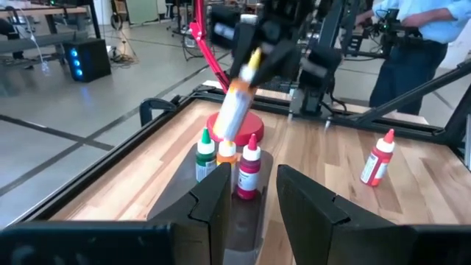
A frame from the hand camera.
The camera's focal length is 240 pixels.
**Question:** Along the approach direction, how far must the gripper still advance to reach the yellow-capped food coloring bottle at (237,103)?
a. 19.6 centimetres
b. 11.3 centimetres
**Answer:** a

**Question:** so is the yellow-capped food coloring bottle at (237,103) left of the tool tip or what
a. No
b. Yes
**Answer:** b

